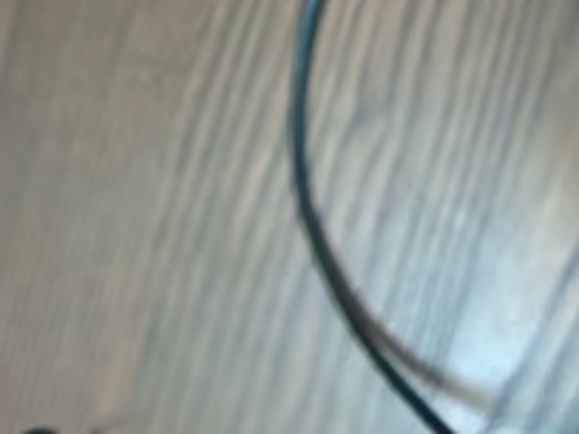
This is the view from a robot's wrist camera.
Compute the depth of the spot at (251, 43) in camera coordinates. Roughly is fine. -> The spot at (251, 43) appears at a camera distance of 333 millimetres.
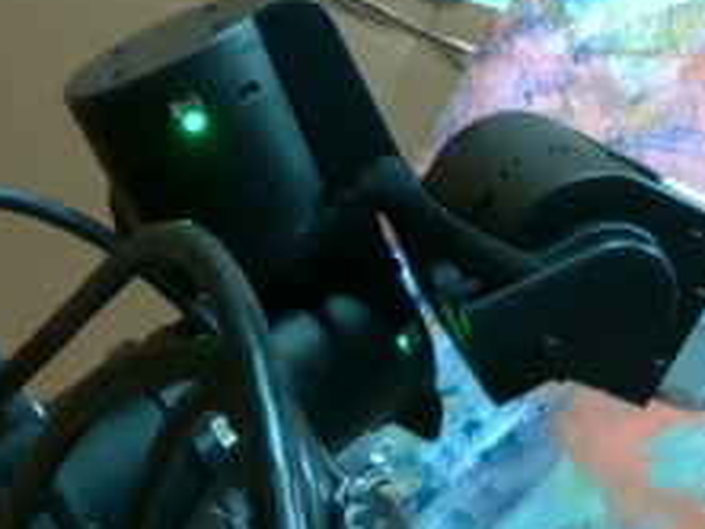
Compute the depth of the spot at (352, 431) in camera coordinates. Roughly is fine. -> The spot at (352, 431) appears at a camera distance of 281 millimetres.
